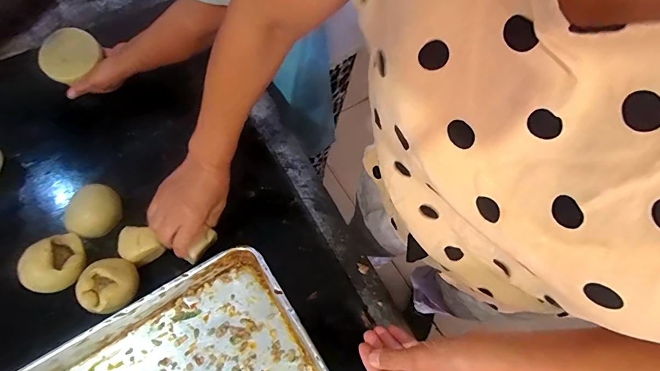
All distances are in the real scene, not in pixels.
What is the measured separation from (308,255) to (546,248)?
37.9 centimetres

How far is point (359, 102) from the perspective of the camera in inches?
55.93

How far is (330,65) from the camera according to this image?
72.4cm

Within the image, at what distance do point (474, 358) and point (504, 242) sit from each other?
12.5 centimetres

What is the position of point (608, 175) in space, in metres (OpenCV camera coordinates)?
(0.145, -0.005, 0.197)

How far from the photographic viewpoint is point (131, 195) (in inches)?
24.24

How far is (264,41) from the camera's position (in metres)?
0.373

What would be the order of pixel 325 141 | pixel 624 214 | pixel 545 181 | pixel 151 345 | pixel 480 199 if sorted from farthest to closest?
pixel 325 141 > pixel 151 345 > pixel 480 199 > pixel 545 181 > pixel 624 214

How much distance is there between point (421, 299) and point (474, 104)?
97.0 cm

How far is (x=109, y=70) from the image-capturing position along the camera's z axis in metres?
0.617

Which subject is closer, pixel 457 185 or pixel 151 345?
pixel 457 185

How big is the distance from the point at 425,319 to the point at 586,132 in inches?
41.66

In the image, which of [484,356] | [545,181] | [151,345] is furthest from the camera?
[151,345]

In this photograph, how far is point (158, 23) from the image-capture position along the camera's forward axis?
22.02 inches

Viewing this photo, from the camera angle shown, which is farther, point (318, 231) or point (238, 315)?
point (318, 231)

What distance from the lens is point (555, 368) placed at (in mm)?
300

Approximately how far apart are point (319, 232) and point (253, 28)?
1.081 ft

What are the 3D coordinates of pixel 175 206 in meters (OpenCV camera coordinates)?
(-0.199, 0.026, 0.477)

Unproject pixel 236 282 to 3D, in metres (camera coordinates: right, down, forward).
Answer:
(-0.135, 0.140, 0.538)

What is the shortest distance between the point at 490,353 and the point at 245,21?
14.73 inches

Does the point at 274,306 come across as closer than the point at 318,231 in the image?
Yes

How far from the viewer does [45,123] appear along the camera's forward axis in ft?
2.170

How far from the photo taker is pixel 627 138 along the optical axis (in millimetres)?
186
